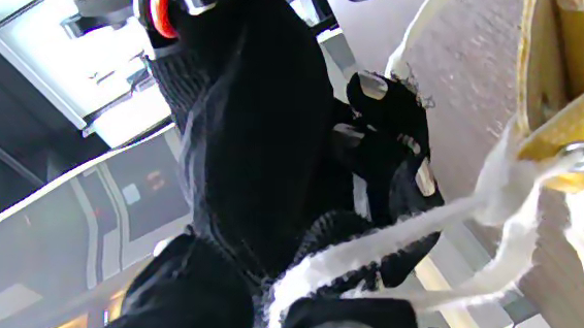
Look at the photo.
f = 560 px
<question>Could you tell me how far apart the point at (247, 175) and the point at (521, 310) really are?
[A] 50 centimetres
[B] 28 centimetres</question>
<answer>A</answer>
<question>Could you tell me how far apart the point at (401, 191) and the point at (216, 199) really are?
[A] 13 centimetres
[B] 7 centimetres</question>
<answer>B</answer>
<question>Could you tell me how far apart the point at (260, 17) and the point at (420, 137) really are?
[A] 7 centimetres
[B] 3 centimetres
[C] 15 centimetres</question>
<answer>A</answer>
<question>Depth to the point at (521, 310), please.
[A] 105 centimetres
[B] 57 centimetres
[C] 31 centimetres</question>
<answer>B</answer>
